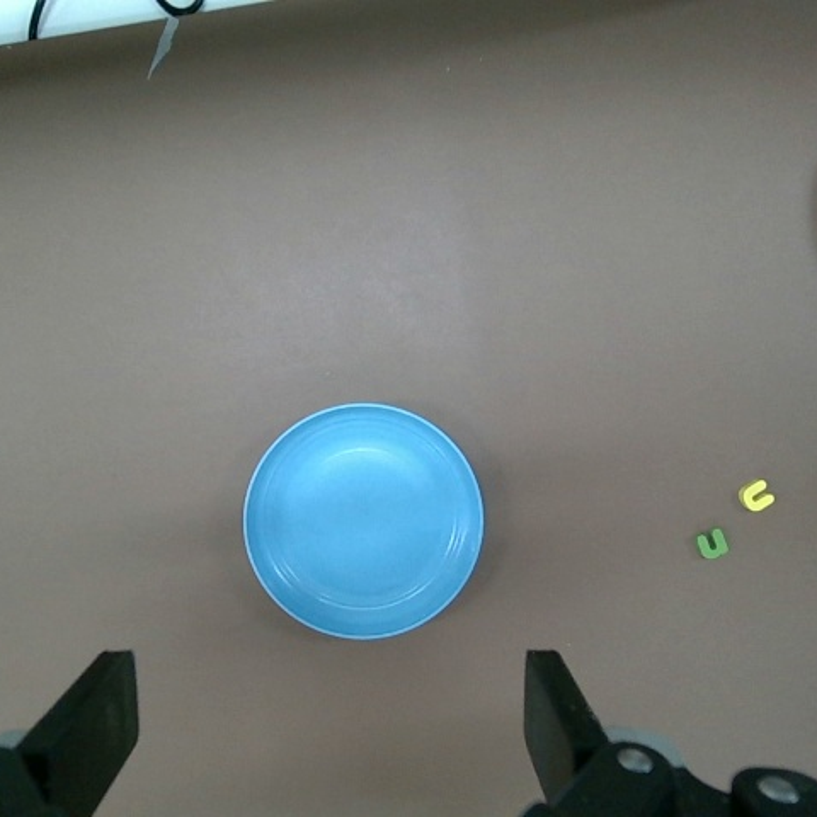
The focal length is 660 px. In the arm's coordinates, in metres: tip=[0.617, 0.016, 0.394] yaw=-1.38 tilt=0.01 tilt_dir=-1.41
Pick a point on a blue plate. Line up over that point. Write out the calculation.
Blue plate: at (363, 502)
Going straight down, the gripper lands at: (359, 448)
Offset right in the picture ≈ 0.002 m
Offset up in the picture ≈ -0.047 m
Picture right, in the arm's axes = (cos(yaw), sin(yaw)) = (cos(-1.38), sin(-1.38)) = (0.190, -0.982)
Picture up, in the arm's axes = (-sin(yaw), cos(yaw)) = (0.982, 0.190)
Move = offset right * picture right + offset up * picture up = 0.002 * (0.190, -0.982) + (-0.047) * (0.982, 0.190) = (-0.046, -0.011) m
New position = tip + move = (0.617, 0.016) + (-0.046, -0.011) = (0.571, 0.005) m
Distance to move = sqrt((-0.046)^2 + (-0.011)^2) = 0.047 m
Lined up before moving (within 0.02 m)? 0.047 >= 0.02, so no
